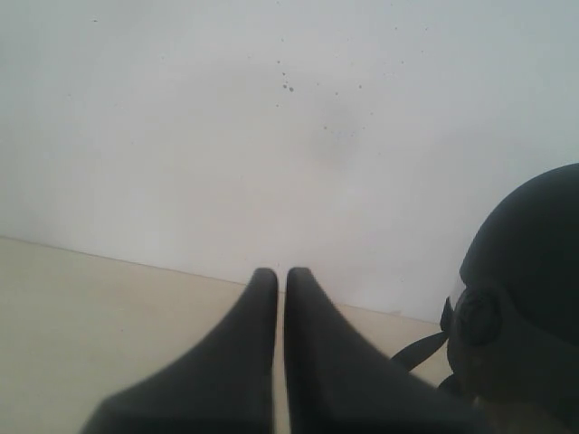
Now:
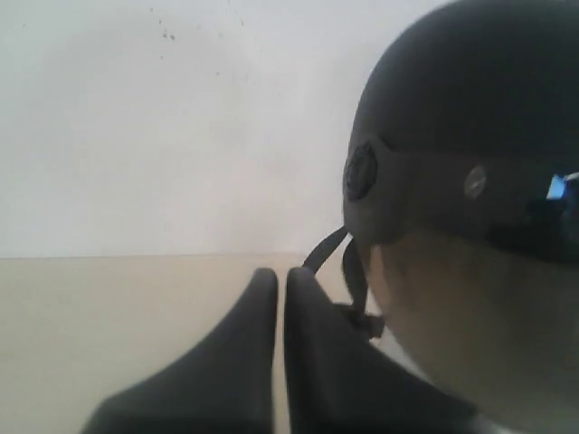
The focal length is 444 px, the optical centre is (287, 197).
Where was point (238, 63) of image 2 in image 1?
[347, 121]
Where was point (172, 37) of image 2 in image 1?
[291, 89]
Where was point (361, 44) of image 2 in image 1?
[476, 120]
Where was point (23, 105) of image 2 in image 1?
[145, 130]
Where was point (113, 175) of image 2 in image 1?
[209, 205]
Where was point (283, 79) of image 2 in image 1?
[388, 141]
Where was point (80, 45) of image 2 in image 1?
[207, 85]
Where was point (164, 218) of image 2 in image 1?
[245, 251]
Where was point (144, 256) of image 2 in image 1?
[219, 282]
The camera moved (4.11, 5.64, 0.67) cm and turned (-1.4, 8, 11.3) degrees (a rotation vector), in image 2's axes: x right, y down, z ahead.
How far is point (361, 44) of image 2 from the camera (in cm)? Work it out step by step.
In image 1: (476, 120)
Lens distortion: small
Corrected for the turn = (476, 120) rotated by (1.4, -8, -11.3) degrees = (389, 84)
Disparity in y = 84 − 44 = 40 px
Pixels from centre = 84 − 197 = -113 px
Depth = (focal length × move down − pixels from centre × move ahead) / disparity = (444 × 5.64 − (-113) × 0.67) / 40 = (2504.16 − (-75.71)) / 40 = 2579.87 / 40 = 64.5 cm
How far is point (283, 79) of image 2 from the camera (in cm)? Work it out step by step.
In image 1: (388, 141)
Lens distortion: small
Corrected for the turn = (388, 141) rotated by (1.4, -8, -11.3) degrees = (311, 119)
Disparity in y = 119 − 79 = 40 px
Pixels from centre = 119 − 197 = -78 px
Depth = (focal length × move down − pixels from centre × move ahead) / disparity = (444 × 5.64 − (-78) × 0.67) / 40 = (2504.16 − (-52.26)) / 40 = 2556.42 / 40 = 63.9 cm
